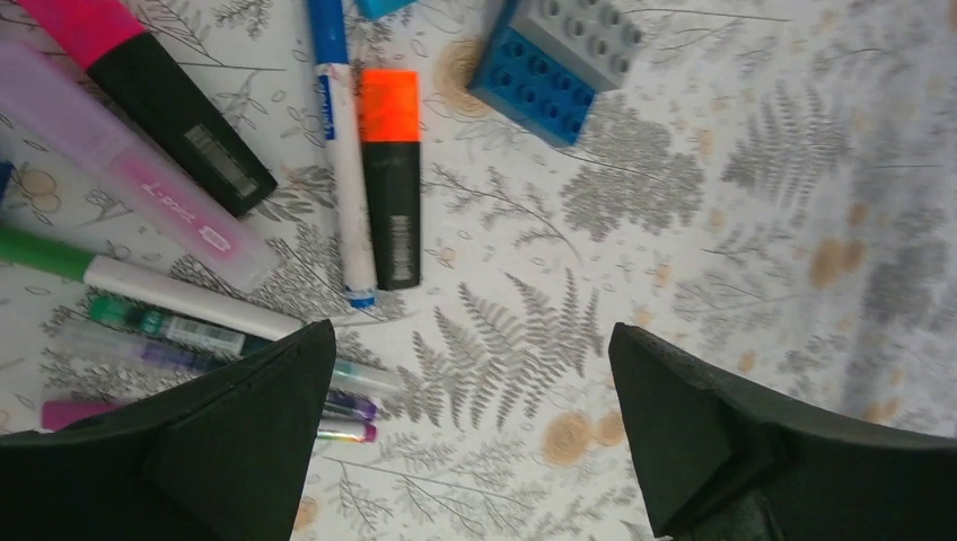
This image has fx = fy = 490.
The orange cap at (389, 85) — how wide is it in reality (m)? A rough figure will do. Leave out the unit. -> 0.03
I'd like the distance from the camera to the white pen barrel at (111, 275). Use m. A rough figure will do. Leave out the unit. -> 0.19
